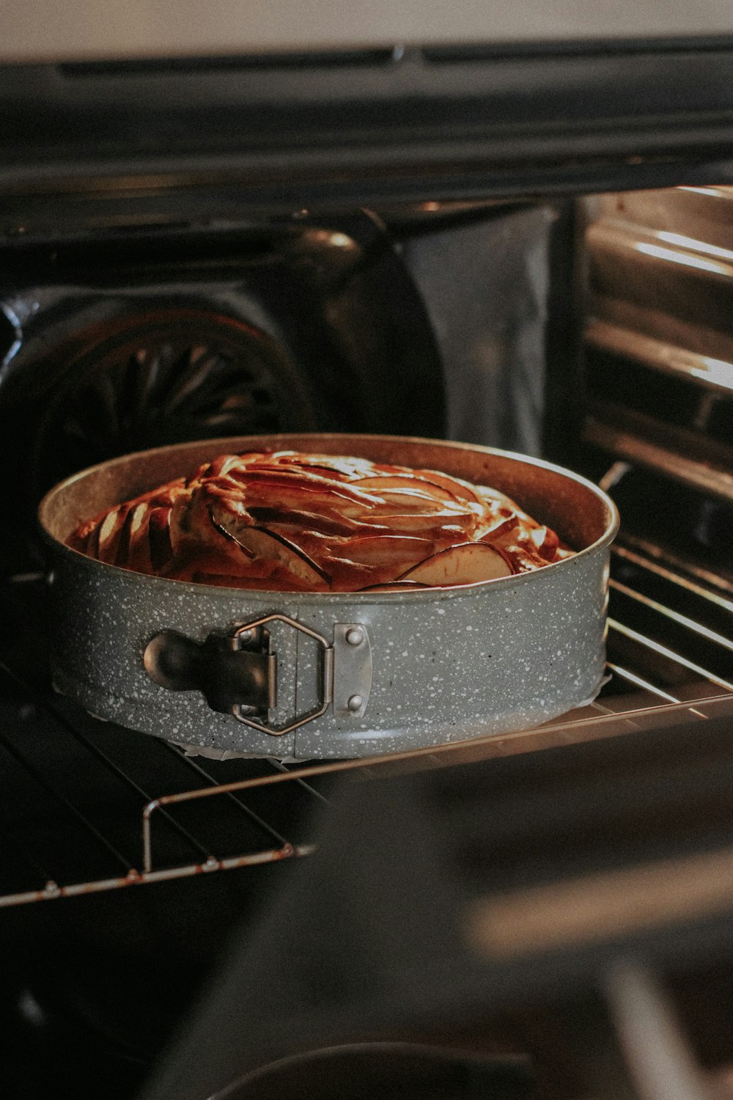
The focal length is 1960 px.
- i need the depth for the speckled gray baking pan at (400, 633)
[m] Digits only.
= 0.865
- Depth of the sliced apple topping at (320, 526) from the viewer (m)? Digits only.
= 0.925
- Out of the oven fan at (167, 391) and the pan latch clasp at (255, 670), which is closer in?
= pan latch clasp
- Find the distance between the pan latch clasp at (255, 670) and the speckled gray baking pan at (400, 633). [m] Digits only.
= 0.066
